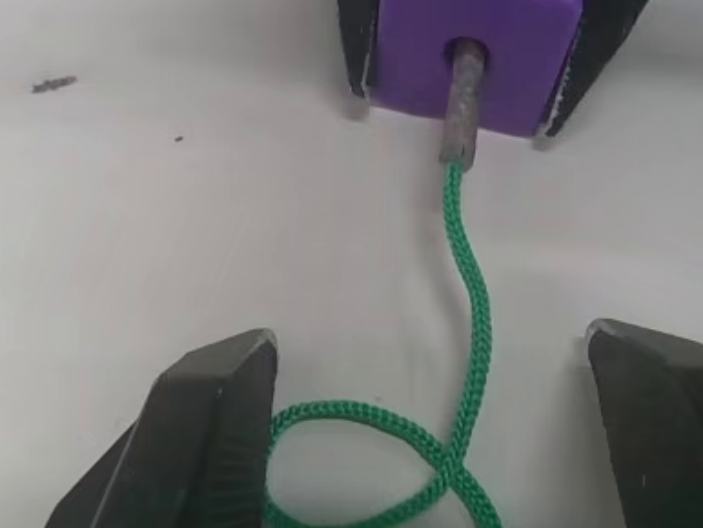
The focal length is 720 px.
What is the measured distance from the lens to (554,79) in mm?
110

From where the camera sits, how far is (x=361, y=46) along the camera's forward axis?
11.4 centimetres

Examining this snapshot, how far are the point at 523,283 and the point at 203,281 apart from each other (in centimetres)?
4.8

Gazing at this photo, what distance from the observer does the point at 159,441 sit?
0.220 ft

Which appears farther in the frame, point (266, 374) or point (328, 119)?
point (328, 119)

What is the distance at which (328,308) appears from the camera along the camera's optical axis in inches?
4.13

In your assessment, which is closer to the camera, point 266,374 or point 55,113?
point 266,374

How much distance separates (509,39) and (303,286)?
1.87 inches

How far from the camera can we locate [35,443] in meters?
0.096

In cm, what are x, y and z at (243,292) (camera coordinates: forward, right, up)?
(10.6, -1.6, -0.4)

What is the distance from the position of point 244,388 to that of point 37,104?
76 millimetres

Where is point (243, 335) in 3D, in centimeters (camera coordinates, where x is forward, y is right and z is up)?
(9.2, -1.4, -0.9)

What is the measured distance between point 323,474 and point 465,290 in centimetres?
3.4

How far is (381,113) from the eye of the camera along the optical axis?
12.3 cm

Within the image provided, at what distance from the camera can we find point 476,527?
91 millimetres

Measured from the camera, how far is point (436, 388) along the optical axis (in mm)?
99

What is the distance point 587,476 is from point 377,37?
0.071m

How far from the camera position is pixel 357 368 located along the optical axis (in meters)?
0.100

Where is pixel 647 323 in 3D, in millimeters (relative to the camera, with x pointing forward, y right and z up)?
(100, 42, -8)

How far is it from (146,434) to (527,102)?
7.9 cm
